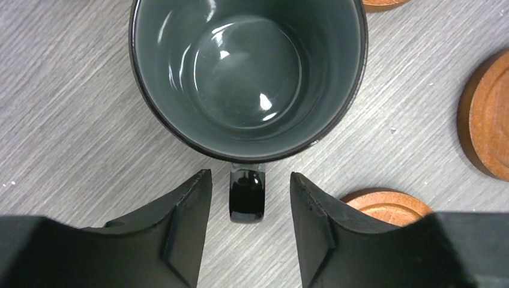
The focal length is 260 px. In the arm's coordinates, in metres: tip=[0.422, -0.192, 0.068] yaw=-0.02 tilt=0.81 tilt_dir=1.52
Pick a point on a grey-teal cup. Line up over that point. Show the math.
Grey-teal cup: at (248, 65)
Where the gripper would land: (250, 176)
Offset right in the image ≈ -0.001 m
Offset up in the image ≈ 0.070 m
Image right, in the arm's axes = (cos(yaw), sin(yaw)) = (cos(-0.02), sin(-0.02)) = (1.000, -0.020)
Image up, in the arm's axes = (-sin(yaw), cos(yaw)) = (0.020, 1.000)
Move = offset right · image right + offset up · image up = -0.001 · (1.000, -0.020) + 0.070 · (0.020, 1.000) = (0.000, 0.070) m
Target = tip + move = (0.422, -0.192) + (0.000, 0.070) = (0.422, -0.122) m
Distance to move = √(0.000² + 0.070²) = 0.070 m
Lined up before the move (within 0.02 m)? 0.070 ≥ 0.02, so no
